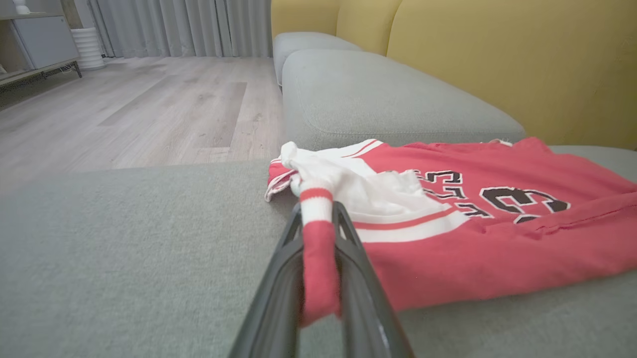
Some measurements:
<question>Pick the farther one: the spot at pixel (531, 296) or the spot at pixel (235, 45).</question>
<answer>spot at pixel (235, 45)</answer>
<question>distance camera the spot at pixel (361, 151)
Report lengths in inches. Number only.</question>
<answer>12.7</answer>
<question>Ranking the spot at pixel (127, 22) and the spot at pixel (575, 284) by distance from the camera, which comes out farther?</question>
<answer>spot at pixel (127, 22)</answer>
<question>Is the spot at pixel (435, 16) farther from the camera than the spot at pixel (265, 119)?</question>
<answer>No.</answer>
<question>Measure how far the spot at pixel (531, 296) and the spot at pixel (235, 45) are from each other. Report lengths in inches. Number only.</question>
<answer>141.8</answer>
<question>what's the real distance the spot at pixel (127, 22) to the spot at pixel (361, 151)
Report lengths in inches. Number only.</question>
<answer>146.2</answer>
